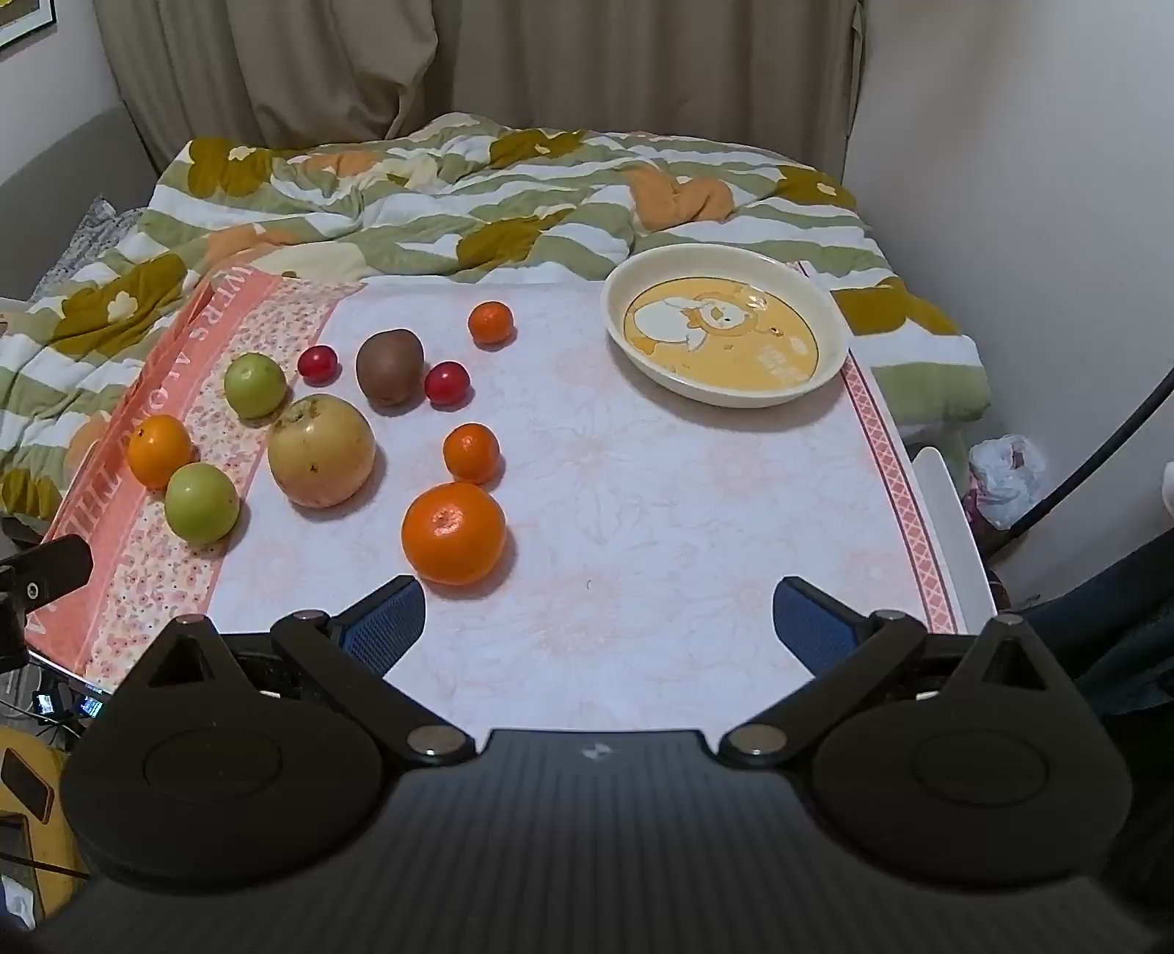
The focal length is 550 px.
[request] Tell me if the bowl at (x=727, y=326) is up or down from the green apple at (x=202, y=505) in this photo.
[reply] up
[request] If the robot picked up the bowl at (x=727, y=326) and carried it over to the orange at (x=454, y=528), would it move up or down in the image?
[reply] down
[request] Which side of the image would the green apple move toward on its way to the orange at (x=454, y=528), the left or the right?
[reply] right
[request] To place the red fruit at (x=446, y=385) at the green apple, which direction across the image would it travel, left or right?
[reply] left
